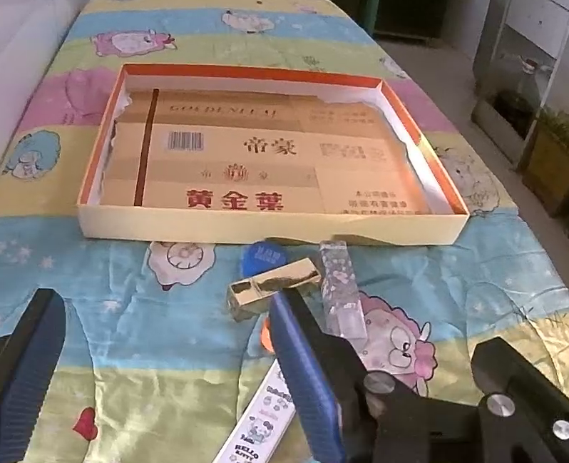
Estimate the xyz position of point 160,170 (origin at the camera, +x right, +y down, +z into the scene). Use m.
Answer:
(-0.103, -0.050, 0.351)

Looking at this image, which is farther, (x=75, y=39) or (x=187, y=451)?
(x=75, y=39)

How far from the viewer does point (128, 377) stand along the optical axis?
0.230 m

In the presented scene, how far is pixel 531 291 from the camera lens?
0.336 m

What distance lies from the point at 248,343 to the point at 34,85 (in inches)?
15.79

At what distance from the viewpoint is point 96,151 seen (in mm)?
318

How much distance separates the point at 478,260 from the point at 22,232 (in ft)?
1.204

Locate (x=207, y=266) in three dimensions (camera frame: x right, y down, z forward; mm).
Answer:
(-53, 24, 298)

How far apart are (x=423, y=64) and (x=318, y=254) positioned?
81.02 inches

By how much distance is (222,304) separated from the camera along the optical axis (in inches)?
11.01

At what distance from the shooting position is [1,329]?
0.227 meters

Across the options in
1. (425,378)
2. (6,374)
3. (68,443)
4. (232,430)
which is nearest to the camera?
(6,374)

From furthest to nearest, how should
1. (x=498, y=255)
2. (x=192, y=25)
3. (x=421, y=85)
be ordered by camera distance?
1. (x=421, y=85)
2. (x=192, y=25)
3. (x=498, y=255)

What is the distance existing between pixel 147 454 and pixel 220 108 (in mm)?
343

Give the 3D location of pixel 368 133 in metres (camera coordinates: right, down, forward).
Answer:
(0.092, -0.100, 0.449)

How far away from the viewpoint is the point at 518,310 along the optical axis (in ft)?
1.049

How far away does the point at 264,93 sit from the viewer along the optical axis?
0.476 metres

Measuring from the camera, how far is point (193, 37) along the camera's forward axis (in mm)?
579

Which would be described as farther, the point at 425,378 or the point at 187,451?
the point at 425,378

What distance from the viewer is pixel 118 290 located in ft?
0.879

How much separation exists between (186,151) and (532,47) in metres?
1.557

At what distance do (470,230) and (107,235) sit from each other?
30.8cm

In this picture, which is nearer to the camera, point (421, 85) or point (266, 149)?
point (266, 149)
